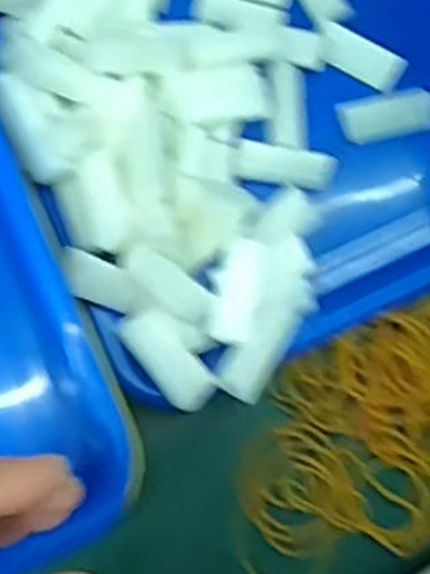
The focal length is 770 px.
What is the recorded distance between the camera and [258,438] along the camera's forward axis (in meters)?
0.376

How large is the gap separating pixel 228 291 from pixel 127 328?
1.88 inches

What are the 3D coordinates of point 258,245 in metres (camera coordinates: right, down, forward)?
(0.020, -0.019, 0.351)

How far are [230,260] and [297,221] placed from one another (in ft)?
0.131

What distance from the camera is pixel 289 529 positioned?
0.373 m

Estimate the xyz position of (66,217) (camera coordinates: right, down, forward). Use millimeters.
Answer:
(-67, -31, 344)

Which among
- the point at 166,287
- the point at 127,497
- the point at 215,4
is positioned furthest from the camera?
the point at 215,4

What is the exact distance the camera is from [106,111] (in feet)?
1.191

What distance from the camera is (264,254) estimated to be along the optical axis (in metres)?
0.353

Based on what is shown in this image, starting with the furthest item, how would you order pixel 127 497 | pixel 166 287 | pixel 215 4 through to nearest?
1. pixel 215 4
2. pixel 166 287
3. pixel 127 497

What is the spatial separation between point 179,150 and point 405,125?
0.120 metres

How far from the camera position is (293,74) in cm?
39.1

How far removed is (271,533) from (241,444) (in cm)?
4.0

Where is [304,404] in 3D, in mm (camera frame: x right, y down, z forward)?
(41, 53, 377)

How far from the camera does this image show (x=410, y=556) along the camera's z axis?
37.4cm

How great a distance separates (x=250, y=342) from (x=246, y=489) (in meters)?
0.074

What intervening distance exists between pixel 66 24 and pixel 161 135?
77 millimetres

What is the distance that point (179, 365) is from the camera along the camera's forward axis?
34.3 centimetres

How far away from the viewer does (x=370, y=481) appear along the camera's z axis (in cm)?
37.8

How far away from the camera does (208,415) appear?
0.381 m

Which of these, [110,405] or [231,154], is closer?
[110,405]

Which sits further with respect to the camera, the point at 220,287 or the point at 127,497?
the point at 220,287
